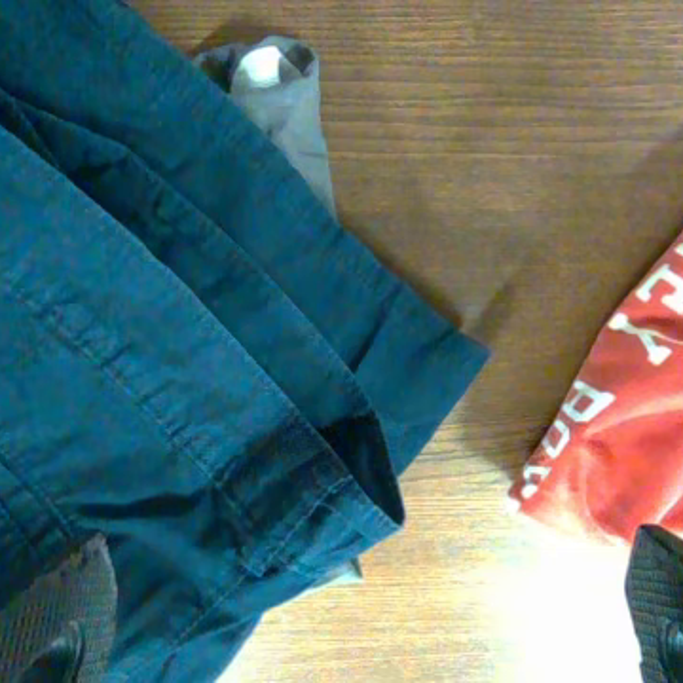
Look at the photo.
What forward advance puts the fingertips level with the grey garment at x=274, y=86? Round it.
8 in

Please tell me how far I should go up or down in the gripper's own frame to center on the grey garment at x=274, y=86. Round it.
up by 2 in

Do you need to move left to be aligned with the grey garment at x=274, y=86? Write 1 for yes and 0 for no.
1

